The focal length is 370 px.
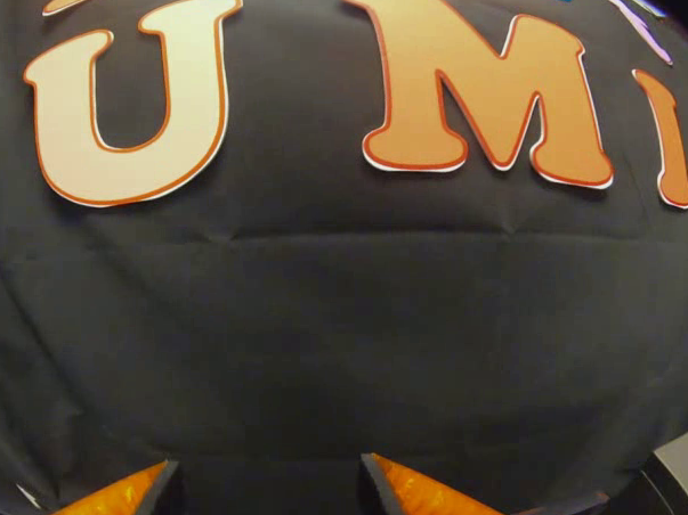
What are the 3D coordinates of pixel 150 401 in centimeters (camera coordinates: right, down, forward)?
(-29.8, 25.2, 48.1)

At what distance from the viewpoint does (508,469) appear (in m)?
0.549

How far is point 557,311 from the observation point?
483mm

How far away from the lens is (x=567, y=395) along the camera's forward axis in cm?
51.8

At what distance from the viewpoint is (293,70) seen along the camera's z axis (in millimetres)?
390

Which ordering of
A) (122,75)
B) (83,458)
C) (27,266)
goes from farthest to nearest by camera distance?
(83,458) → (27,266) → (122,75)

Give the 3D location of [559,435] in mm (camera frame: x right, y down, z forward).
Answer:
(426, 343, 537)

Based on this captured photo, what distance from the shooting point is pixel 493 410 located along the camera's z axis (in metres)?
0.511

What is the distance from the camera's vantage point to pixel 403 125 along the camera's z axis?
1.357ft

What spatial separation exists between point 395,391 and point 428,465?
20.0cm

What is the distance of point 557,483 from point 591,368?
34.6 centimetres

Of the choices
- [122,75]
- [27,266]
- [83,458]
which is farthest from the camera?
[83,458]

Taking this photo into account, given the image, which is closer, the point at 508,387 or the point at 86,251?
the point at 86,251

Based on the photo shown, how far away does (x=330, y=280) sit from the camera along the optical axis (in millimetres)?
454

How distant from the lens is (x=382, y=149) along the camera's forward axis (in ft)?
1.374

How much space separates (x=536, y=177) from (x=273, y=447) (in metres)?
0.595

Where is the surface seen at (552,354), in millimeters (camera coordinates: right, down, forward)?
(332, 151, 498)

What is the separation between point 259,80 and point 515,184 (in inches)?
13.28

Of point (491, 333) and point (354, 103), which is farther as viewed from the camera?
point (491, 333)

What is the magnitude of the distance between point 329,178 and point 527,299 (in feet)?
1.047

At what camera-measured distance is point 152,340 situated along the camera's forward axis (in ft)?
1.510

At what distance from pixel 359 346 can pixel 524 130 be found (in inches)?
15.67

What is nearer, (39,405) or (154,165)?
(154,165)
